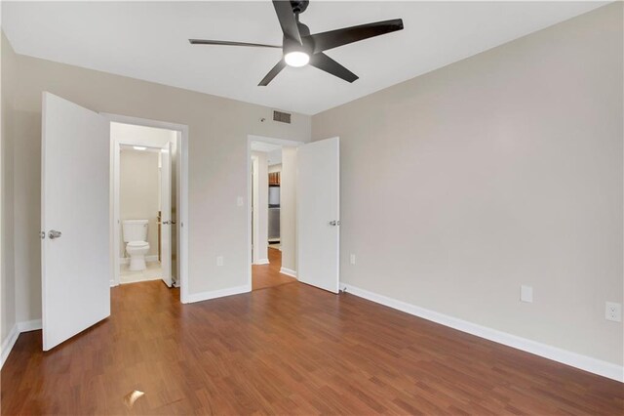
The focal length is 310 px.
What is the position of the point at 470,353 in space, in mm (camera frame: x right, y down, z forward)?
(1226, 1128, 2391)

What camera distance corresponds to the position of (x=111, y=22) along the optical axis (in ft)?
7.38

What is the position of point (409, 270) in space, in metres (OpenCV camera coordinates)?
(1.04, 0.67, 3.30)

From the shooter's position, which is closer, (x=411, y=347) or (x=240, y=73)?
(x=411, y=347)

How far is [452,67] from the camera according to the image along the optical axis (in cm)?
289

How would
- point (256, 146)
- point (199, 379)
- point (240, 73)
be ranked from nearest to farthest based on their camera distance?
point (199, 379)
point (240, 73)
point (256, 146)

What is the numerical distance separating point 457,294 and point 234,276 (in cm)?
258

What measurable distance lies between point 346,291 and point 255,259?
96.6 inches

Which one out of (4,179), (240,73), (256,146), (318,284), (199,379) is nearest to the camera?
(199,379)

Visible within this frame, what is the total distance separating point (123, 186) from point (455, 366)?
6.18 m

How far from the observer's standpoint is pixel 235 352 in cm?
241

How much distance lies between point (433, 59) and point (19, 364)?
4049mm

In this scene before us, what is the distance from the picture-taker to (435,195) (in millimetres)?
3059

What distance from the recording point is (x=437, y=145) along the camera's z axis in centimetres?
304

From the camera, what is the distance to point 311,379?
6.66 ft

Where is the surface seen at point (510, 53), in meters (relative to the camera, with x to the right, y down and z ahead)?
(1.61, -1.25, 2.51)

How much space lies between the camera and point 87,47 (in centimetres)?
259

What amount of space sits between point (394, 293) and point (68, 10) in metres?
3.71

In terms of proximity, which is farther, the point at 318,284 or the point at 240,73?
the point at 318,284

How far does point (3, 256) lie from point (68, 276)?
17.9 inches

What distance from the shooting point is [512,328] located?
2512 mm

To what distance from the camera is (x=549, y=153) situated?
7.61 ft

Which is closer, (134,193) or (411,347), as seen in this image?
(411,347)
